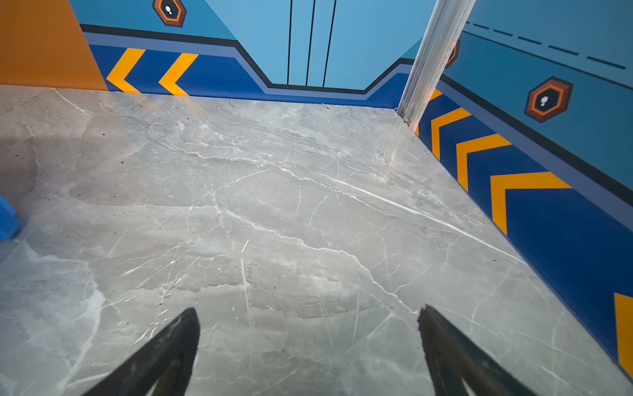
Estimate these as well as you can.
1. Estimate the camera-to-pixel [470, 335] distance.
16.8 cm
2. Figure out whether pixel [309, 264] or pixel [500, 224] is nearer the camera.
pixel [309, 264]
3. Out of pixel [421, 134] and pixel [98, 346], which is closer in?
pixel [98, 346]
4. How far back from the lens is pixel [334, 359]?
14.8 cm
